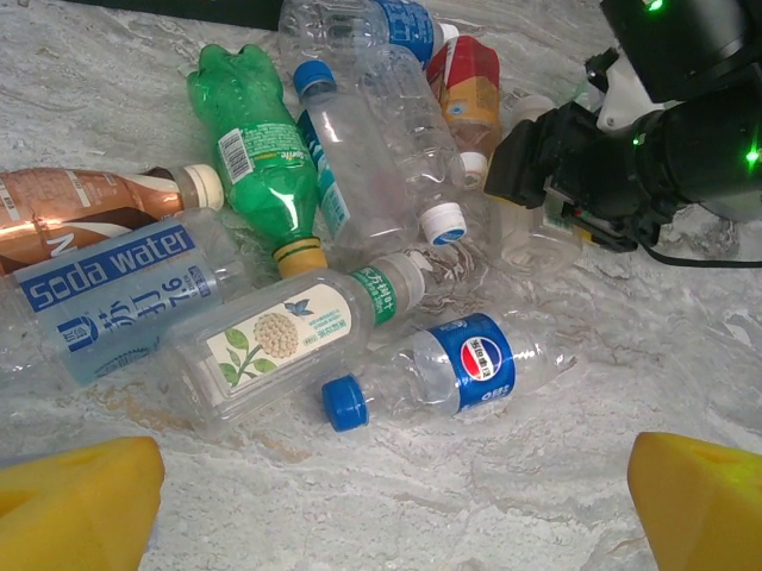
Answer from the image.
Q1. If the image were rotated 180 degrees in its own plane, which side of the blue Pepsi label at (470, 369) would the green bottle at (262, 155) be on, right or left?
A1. Right

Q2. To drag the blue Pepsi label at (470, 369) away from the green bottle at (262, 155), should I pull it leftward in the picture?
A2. No

